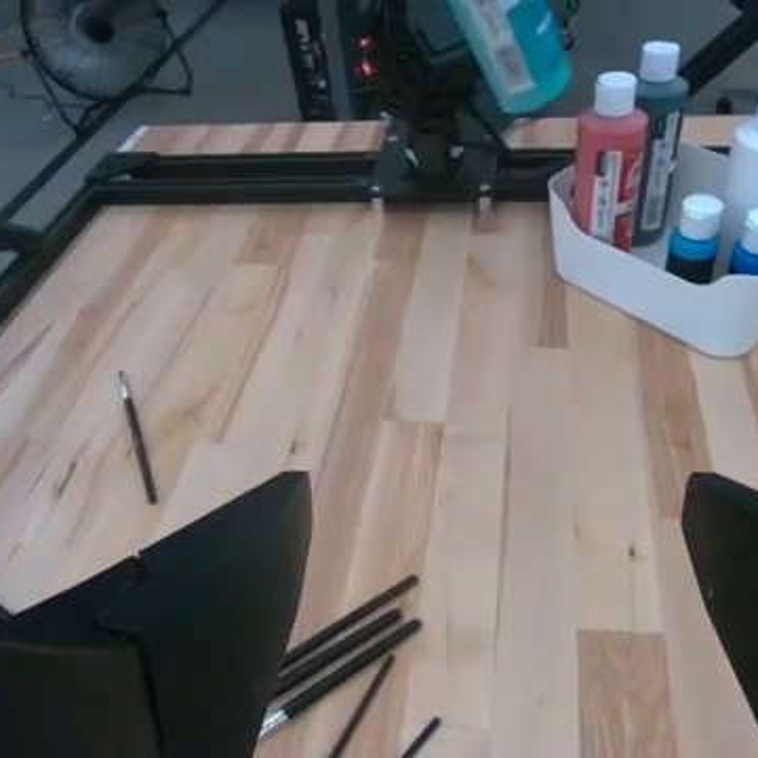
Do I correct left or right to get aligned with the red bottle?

right

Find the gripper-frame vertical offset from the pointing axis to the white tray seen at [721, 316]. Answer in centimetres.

6.3 cm down

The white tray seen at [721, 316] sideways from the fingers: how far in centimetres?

18.0 cm to the right

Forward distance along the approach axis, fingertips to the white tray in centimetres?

about 37.3 cm

